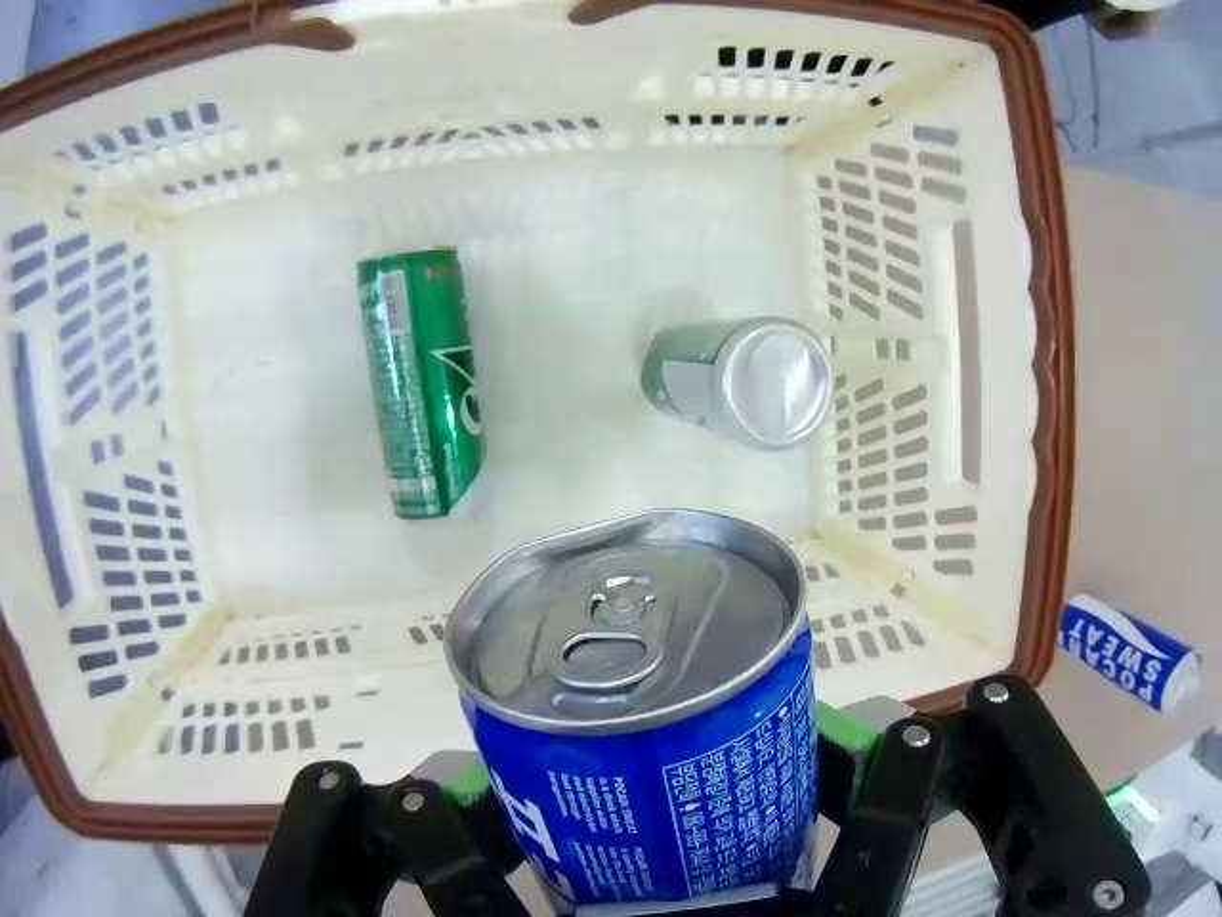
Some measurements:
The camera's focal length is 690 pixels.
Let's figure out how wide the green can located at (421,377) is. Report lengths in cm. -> Approx. 4.8 centimeters.
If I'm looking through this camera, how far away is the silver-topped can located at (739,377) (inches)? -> Approx. 10.0 inches.
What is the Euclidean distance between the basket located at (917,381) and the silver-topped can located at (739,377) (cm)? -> Approx. 9.5 centimeters.
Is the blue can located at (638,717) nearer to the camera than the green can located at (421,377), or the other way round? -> The blue can.
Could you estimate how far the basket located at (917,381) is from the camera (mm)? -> Approx. 288 millimeters.
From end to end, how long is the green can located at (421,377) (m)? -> Approx. 0.127 meters.
